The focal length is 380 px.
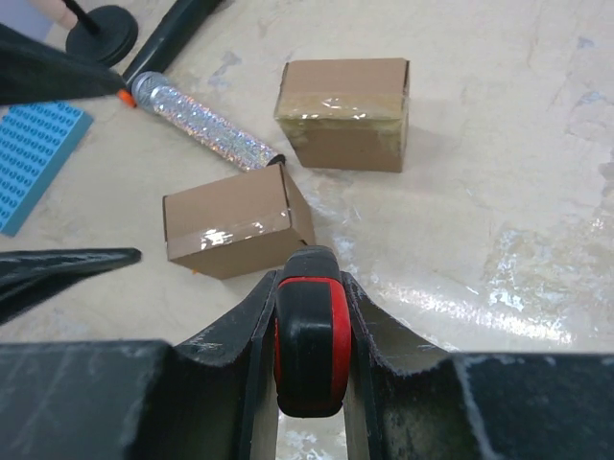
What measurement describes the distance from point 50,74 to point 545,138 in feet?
1.354

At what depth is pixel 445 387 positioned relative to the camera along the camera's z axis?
0.124 feet

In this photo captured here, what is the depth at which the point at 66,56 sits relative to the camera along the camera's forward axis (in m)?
0.172

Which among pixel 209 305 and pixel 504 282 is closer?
pixel 504 282

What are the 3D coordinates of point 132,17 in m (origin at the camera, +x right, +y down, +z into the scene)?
(-0.274, -0.329, 0.561)

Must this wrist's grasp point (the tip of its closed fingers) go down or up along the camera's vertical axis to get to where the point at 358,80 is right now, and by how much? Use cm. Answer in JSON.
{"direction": "up", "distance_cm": 15.3}

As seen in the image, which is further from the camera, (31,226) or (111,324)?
(31,226)

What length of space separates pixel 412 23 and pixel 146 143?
367mm

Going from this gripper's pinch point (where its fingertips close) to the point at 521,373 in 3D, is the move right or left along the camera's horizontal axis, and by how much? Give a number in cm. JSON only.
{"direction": "right", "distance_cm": 1.9}

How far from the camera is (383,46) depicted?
45.6 centimetres

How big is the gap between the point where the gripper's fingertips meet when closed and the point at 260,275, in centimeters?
25.6

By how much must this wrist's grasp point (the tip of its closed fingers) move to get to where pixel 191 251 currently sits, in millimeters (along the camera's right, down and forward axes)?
(-100, -5, 160)

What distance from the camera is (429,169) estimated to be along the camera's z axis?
0.395 meters

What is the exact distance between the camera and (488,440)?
0.030 metres

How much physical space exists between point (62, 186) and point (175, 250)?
0.975ft

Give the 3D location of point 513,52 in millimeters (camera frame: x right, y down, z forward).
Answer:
(222, -205, 416)

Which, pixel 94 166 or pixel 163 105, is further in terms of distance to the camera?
pixel 94 166

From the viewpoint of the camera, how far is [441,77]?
0.426 meters

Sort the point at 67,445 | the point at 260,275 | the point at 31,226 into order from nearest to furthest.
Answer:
the point at 67,445
the point at 260,275
the point at 31,226

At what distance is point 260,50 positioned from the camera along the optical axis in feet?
1.628

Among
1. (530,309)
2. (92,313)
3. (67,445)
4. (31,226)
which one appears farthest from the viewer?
(31,226)

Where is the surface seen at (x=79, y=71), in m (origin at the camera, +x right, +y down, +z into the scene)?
(-0.111, -0.078, 0.176)

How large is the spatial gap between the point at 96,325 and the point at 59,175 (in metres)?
0.223

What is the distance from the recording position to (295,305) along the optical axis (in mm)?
98

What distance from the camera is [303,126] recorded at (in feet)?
1.121

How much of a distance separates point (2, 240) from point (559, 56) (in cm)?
71.1
